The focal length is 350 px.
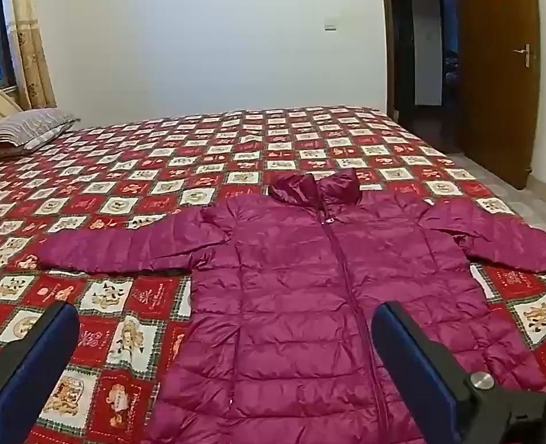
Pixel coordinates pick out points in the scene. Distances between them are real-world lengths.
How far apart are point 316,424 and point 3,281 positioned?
54.8 centimetres

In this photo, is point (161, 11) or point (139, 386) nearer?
point (139, 386)

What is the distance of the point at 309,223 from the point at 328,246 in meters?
0.083

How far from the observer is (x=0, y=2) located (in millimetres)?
1332

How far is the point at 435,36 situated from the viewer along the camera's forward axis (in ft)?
11.540

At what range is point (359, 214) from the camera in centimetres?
65.1

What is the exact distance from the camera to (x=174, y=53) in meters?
2.172

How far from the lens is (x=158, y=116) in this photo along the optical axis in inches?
93.03

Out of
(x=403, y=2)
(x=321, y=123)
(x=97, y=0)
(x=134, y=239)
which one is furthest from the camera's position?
(x=403, y=2)

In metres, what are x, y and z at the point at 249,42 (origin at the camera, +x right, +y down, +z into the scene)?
(-0.133, -1.217, 2.199)

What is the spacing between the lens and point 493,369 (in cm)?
33.4

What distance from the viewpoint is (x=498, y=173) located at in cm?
229.8

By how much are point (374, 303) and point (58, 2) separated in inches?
108.87

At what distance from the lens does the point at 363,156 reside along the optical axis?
978 millimetres

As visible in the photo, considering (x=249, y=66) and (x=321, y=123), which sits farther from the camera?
(x=249, y=66)

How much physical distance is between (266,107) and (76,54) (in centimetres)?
146.5

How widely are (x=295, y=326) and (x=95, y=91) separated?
2.475 m

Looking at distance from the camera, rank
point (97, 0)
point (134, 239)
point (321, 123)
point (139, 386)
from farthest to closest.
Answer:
1. point (97, 0)
2. point (321, 123)
3. point (134, 239)
4. point (139, 386)

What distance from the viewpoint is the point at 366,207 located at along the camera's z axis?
676mm

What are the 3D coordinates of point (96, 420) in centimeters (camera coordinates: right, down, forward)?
(-17.7, 21.4, 29.9)

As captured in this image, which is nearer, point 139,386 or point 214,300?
point 139,386

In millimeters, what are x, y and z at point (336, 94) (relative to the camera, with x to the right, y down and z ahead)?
(477, -904, 2414)

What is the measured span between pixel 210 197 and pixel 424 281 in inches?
18.87
